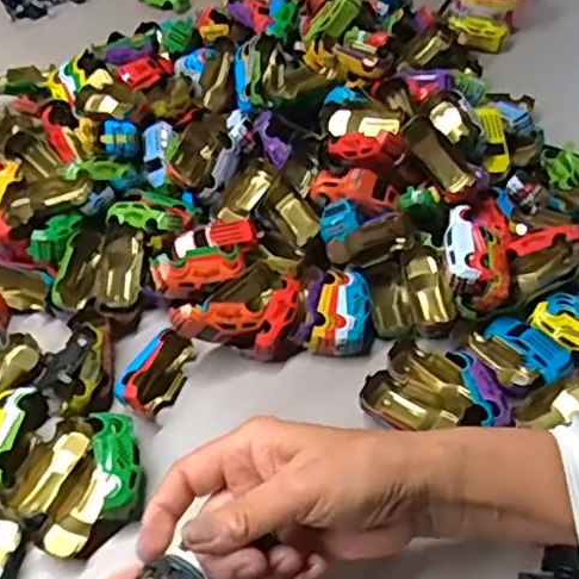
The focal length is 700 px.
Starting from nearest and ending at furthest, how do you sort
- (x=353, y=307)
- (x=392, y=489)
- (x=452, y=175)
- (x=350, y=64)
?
1. (x=392, y=489)
2. (x=353, y=307)
3. (x=452, y=175)
4. (x=350, y=64)

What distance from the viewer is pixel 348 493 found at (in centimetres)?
31.7

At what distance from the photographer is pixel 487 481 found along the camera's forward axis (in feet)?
1.11

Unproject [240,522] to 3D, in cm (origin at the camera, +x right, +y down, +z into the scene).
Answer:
(-2.2, 10.6, 32.0)

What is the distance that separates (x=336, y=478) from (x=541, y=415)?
194mm

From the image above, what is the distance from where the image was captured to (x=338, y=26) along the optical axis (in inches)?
25.61

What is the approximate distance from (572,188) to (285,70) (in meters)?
0.27

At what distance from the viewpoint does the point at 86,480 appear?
1.384ft

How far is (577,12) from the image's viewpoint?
774 mm

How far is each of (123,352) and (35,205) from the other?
14.0 centimetres

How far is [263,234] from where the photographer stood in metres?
0.56

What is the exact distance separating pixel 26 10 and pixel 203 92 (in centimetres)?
28.8

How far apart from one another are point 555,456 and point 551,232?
0.613 ft

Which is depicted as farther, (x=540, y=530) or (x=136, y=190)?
(x=136, y=190)

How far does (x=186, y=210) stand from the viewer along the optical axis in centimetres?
57.1

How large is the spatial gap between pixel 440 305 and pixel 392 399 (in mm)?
91

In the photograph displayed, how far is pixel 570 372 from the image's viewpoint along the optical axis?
45.3 cm

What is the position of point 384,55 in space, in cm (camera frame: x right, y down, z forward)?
(8.5, -20.8, 62.7)

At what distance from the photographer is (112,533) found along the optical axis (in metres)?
0.41

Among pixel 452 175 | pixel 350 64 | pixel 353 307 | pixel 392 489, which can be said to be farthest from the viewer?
pixel 350 64

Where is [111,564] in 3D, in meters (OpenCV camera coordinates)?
(-0.100, 0.155, 0.402)

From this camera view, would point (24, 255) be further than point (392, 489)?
Yes

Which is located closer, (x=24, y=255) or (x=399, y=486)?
(x=399, y=486)
